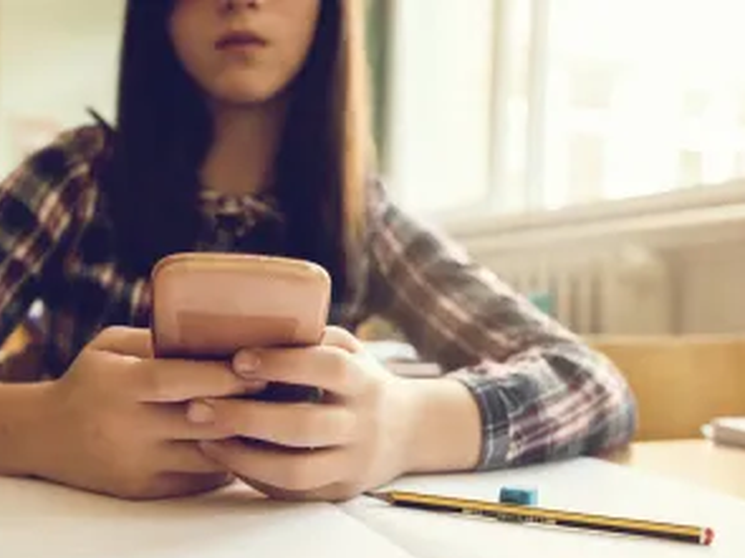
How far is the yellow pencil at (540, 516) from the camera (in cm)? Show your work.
Edges: (366, 495), (714, 536)
Real size across the line of sight ≈ 16.5 cm
Size in pixels = √((714 - 366)² + (536 - 495)²) = 350 px
Focal length ≈ 950 px
Distance = focal length × real size / size in pixels = 950 × 16.5 / 350 = 44.8 cm
